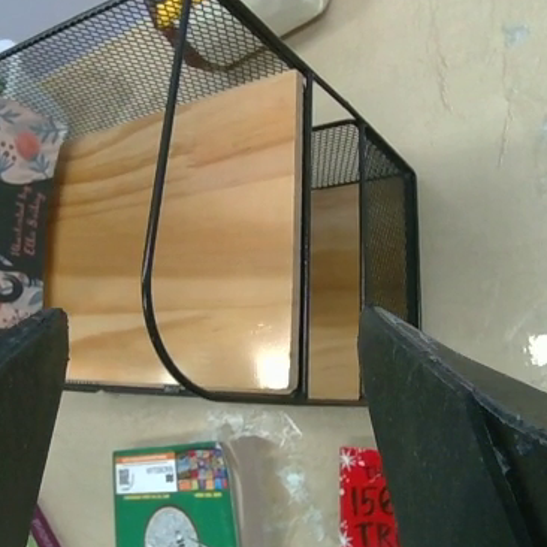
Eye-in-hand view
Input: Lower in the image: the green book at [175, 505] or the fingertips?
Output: The green book at [175, 505] is lower in the image.
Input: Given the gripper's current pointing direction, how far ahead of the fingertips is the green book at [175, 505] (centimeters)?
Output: Roughly 5.1 centimeters ahead of the tips.
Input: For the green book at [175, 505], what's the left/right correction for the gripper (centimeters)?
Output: It's 2.8 centimeters left.
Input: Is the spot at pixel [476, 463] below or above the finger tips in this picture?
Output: The spot at pixel [476, 463] appears below the finger tips in the picture.
